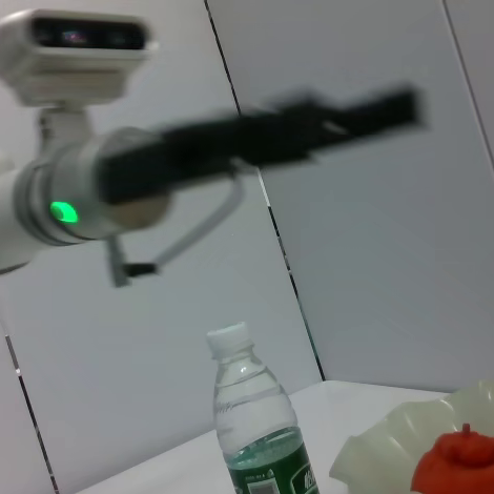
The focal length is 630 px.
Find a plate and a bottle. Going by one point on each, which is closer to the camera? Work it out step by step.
Plate: at (391, 447), depth ≈ 51.9 cm
Bottle: at (254, 443), depth ≈ 45.4 cm
Compare the depths: 45.4 < 51.9
Closer to the camera: bottle
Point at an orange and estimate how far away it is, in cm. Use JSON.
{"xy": [462, 467], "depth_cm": 41.7}
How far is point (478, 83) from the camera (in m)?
0.593
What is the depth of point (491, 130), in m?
0.595
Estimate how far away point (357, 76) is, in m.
0.726
